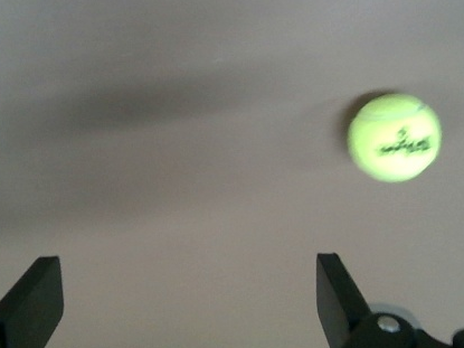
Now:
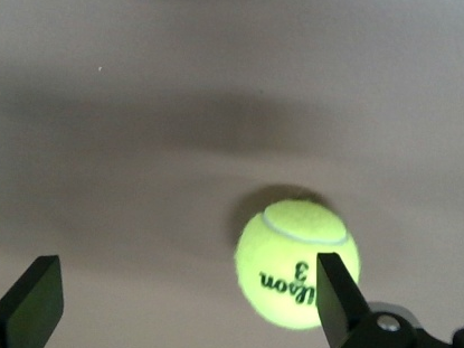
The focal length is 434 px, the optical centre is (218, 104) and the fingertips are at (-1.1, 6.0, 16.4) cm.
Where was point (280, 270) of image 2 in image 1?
[387, 142]
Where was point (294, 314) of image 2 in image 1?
[402, 168]
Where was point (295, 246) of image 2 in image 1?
[391, 123]
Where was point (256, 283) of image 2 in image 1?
[373, 156]
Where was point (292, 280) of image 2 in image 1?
[396, 145]
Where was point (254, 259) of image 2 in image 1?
[365, 143]
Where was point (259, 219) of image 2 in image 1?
[358, 119]
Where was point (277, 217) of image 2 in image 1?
[370, 112]
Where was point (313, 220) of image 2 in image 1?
[396, 103]
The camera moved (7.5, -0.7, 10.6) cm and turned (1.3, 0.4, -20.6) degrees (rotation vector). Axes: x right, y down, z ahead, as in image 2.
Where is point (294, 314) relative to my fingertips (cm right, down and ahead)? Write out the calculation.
In image 1: (402, 168)
Lens distortion: small
Without the rotation = (402, 168) rotated by (-1.3, -0.4, 20.6) degrees = (363, 238)
Disparity in y = 238 - 314 = -76 px
Pixels from centre = 238 - 104 = 134 px
Depth = (focal length × move down - pixels from centre × move ahead) / disparity = (434 × (-0.7) - 134 × 10.6) / (-76) = (-303.8 - 1420.4) / (-76) = -1724.2 / (-76) = 22.7 cm
Right of the camera = (x - centre x) × depth / focal length = (294 - 218) × 22.7 / 434 = 4.0 cm
Down from the camera = (y - centre y) × depth / focal length = (314 - 104) × 22.7 / 434 = 11.0 cm
Offset = (right, down, depth) - fingertips = (4.0, 11.0, 22.7) - (-1.1, 6.0, 16.4) = (5.1, 5.0, 6.3) cm
If I closed now, would that point be between the fingertips? no
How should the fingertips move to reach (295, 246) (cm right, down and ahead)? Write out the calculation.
In image 1: (391, 123)
Lens distortion: small
Without the rotation = (391, 123) rotated by (-1.3, -0.4, 20.6) degrees = (369, 192)
Disparity in x = 369 - 295 = 74 px
Pixels from centre = 369 - 218 = 151 px
Depth = (focal length × move right - pixels from centre × move ahead) / disparity = (434 × 7.5 - 151 × 10.6) / 74 = (3255 - 1600.6) / 74 = 1654.4 / 74 = 22.4 cm
Right of the camera = (x - centre x) × depth / focal length = (295 - 218) × 22.4 / 434 = 4.0 cm
Down from the camera = (y - centre y) × depth / focal length = (246 - 104) × 22.4 / 434 = 7.3 cm
Offset = (right, down, depth) - fingertips = (4.0, 7.3, 22.4) - (-1.1, 6.0, 16.4) = (5.1, 1.3, 6.0) cm
If I closed now, would that point be between the fingertips? no
